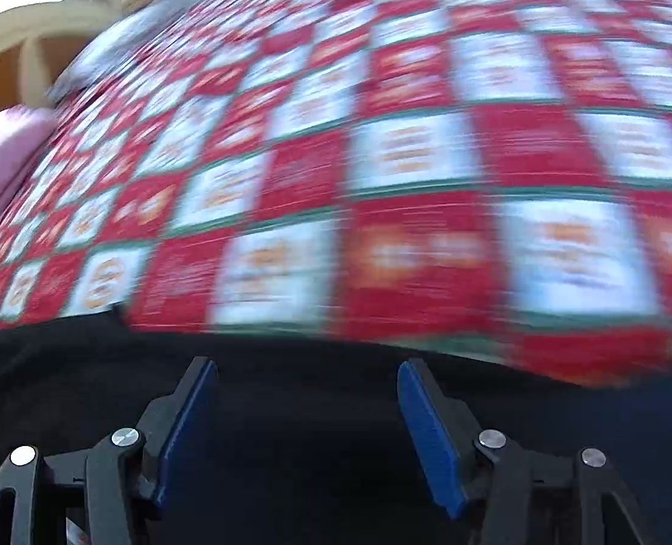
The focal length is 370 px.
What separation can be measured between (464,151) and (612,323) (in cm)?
15.2

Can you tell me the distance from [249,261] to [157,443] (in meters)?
0.19

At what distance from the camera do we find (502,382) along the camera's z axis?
132 millimetres

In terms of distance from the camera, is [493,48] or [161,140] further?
[161,140]

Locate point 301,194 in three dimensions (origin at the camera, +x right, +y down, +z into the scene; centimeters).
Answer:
(-2.5, -5.8, 27.3)

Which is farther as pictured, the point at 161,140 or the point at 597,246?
the point at 161,140

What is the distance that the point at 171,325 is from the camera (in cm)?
24.2

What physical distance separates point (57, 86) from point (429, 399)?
153.0 centimetres

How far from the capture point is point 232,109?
40.5 centimetres

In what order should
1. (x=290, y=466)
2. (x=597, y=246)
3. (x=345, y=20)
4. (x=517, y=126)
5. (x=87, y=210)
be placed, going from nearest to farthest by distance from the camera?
1. (x=290, y=466)
2. (x=597, y=246)
3. (x=517, y=126)
4. (x=87, y=210)
5. (x=345, y=20)

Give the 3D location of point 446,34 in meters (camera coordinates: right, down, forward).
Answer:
(0.133, -0.270, 0.349)

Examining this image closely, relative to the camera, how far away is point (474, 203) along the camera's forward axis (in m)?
0.22

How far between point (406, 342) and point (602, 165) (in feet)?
0.62

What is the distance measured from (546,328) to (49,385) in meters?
0.34

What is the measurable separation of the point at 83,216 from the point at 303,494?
1.343 ft

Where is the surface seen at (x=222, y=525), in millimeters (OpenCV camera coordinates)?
(-46, 108, 125)

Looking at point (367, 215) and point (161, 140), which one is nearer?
point (367, 215)

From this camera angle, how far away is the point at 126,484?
5.5cm

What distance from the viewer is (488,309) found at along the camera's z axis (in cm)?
17.7

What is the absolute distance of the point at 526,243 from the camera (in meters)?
0.19

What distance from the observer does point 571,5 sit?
341 mm

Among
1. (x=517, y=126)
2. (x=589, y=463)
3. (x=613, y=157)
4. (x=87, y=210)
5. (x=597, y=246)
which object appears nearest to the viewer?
(x=589, y=463)

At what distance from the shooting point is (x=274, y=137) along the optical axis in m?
0.34
